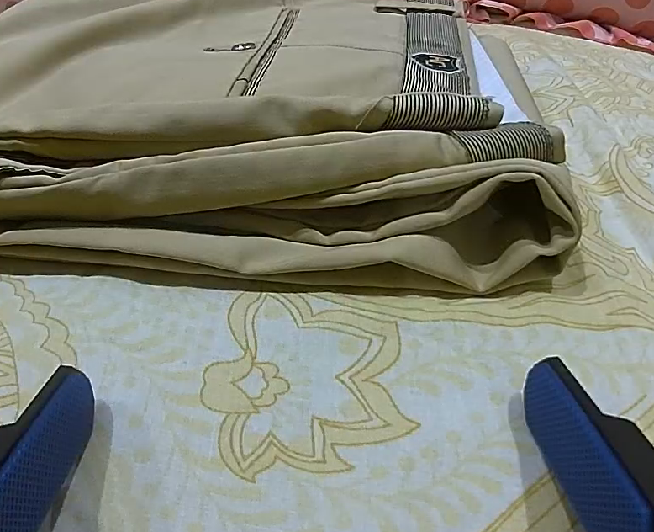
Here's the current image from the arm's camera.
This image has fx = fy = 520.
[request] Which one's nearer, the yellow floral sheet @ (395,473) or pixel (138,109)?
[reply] yellow floral sheet @ (395,473)
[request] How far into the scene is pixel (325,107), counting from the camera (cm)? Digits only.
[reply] 16.0
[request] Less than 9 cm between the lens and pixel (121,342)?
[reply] Nope
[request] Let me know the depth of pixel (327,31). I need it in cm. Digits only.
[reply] 25.1
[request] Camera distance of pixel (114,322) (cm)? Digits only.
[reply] 14.6
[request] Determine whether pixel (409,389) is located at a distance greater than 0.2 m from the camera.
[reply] Nope
